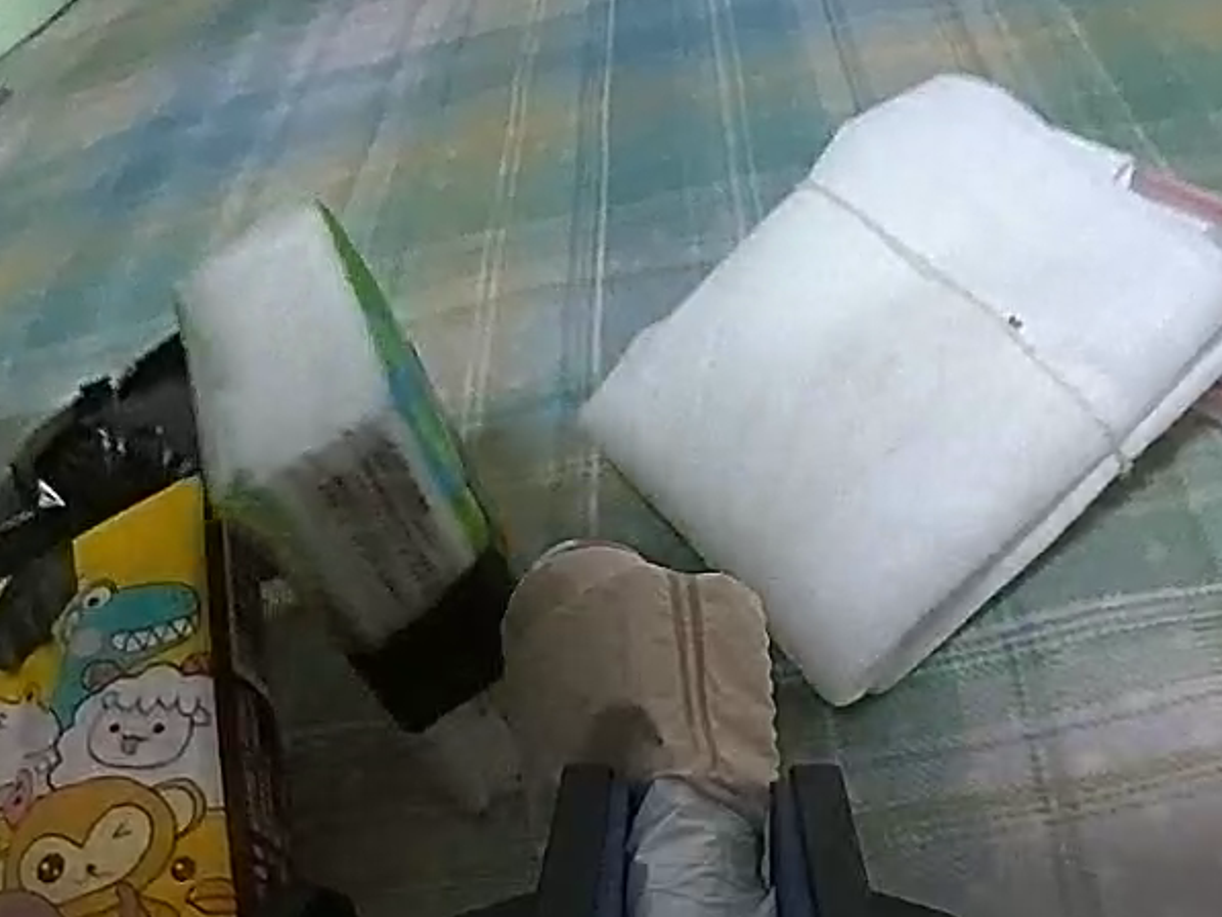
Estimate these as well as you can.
To bring the sponge pack at pixel x=344, y=412 to the middle of the view, should the viewport pan right or left? left
The gripper is over the tissue pack at pixel x=86, y=778 and must go to the sponge pack at pixel x=344, y=412. Which way across the image should it move, right or left? right
In standard image coordinates, is the x value of the tissue pack at pixel x=86, y=778 less than half the image width? yes
If you convert top-origin pixel y to y-up coordinates using y' = height - y, which has the larger y', the sponge pack at pixel x=344, y=412 or the tissue pack at pixel x=86, y=778? the sponge pack
